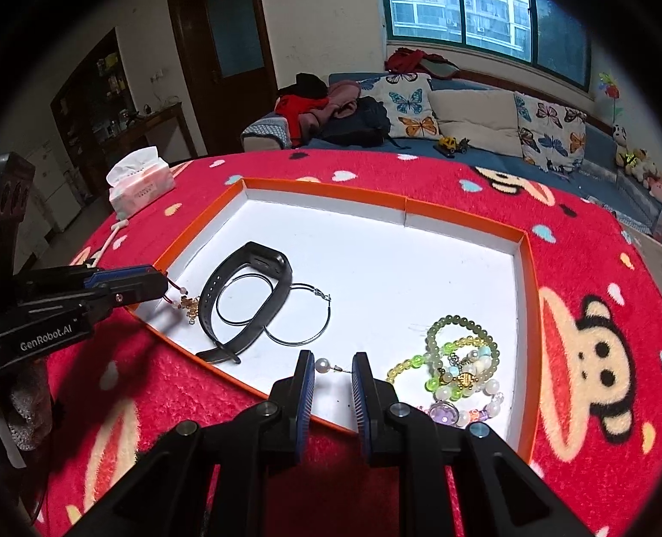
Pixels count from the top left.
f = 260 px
Which one is more distant from the lens: the point at (411,167) or the orange-rimmed white tray at (528,266)? Answer: point at (411,167)
I'd like to know which is nearer the camera: the point at (467,392) or the point at (521,130). Answer: point at (467,392)
So how far away from us is the point at (473,275) in this picture, in meters? Number only. Answer: 0.193
how far is the point at (467,392) from the orange-rimmed white tray at (528,266) in real life
Answer in meters. Number only. Answer: 0.115
Could you figure out which of the point at (303,485) and the point at (181,270) is farther away? Answer: point at (181,270)
